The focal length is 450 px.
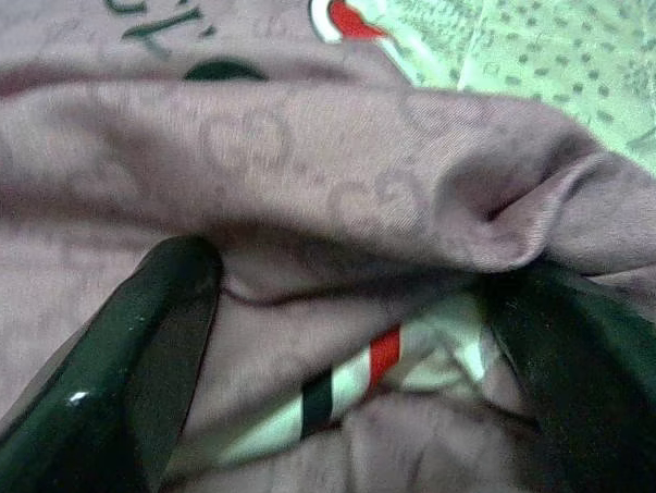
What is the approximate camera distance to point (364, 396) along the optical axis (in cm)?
9.4

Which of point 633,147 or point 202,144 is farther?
point 633,147

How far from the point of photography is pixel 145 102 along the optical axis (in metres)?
0.09

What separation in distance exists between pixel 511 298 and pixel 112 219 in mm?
87

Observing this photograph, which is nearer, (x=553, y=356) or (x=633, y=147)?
(x=553, y=356)

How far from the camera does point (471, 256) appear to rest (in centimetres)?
7.6

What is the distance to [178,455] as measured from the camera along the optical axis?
0.08 metres

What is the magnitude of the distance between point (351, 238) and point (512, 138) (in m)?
0.03

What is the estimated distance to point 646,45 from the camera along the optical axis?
23.7 centimetres

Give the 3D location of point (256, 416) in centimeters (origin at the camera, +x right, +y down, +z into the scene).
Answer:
(-1.4, 3.2, 8.5)

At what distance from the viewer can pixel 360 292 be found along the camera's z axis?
89 millimetres

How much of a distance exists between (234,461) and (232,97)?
0.234 feet

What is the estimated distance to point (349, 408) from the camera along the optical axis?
0.09 meters

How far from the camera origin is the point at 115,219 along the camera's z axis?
0.10 meters

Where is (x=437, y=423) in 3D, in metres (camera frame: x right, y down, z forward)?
(0.023, 0.037, 0.092)

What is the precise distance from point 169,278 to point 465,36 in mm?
225

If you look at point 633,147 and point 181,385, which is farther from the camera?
point 633,147

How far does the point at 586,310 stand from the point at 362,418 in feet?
0.16

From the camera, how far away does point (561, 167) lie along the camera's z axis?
0.276 ft

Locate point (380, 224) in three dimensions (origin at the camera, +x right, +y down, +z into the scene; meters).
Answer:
(0.008, -0.004, 0.072)

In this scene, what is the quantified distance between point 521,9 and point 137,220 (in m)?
0.26
